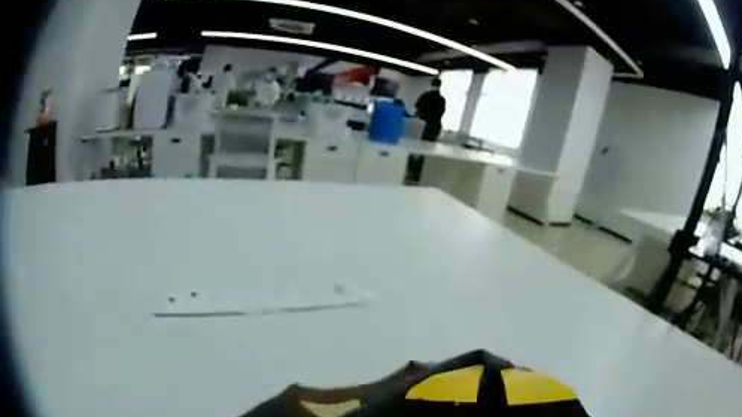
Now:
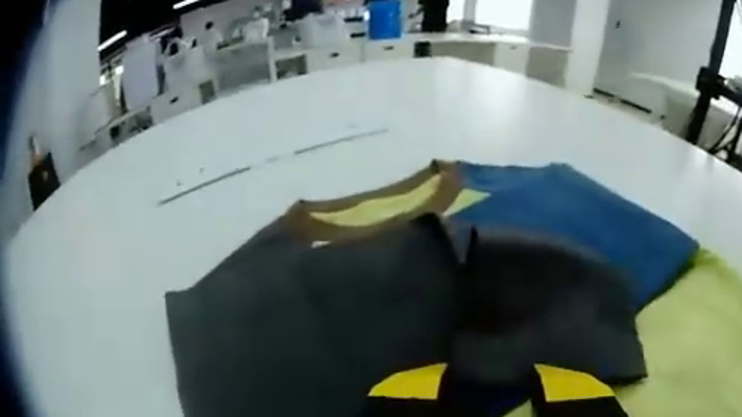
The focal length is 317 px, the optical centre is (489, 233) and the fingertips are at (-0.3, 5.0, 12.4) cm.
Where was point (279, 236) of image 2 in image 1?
[278, 416]
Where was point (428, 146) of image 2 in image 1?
[406, 335]
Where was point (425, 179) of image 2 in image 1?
[401, 382]
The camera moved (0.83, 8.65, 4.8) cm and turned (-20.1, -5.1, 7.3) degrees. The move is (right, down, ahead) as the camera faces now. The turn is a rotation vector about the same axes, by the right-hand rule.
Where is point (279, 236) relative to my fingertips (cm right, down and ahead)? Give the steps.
Match in image 1: (278, 416)
Lens distortion: too large to triangulate
Depth ≈ 17.3 cm
Right of the camera ≈ -13.7 cm
Down from the camera ≈ 0.1 cm
From the fingertips = (right, down, depth) - fingertips = (-13.7, 0.1, 17.3) - (-0.3, 5.0, 12.4) = (-13.4, -4.9, 4.9) cm
Between the fingers? no
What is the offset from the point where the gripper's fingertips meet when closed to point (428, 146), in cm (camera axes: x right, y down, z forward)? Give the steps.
Match in image 1: (406, 335)
Lens distortion: too large to triangulate
Depth ≈ 30.6 cm
Right of the camera ≈ -6.2 cm
Down from the camera ≈ -8.8 cm
From the fingertips = (right, down, depth) - fingertips = (-6.2, -8.8, 30.6) - (-0.3, 5.0, 12.4) = (-5.9, -13.8, 18.2) cm
Between the fingers? no
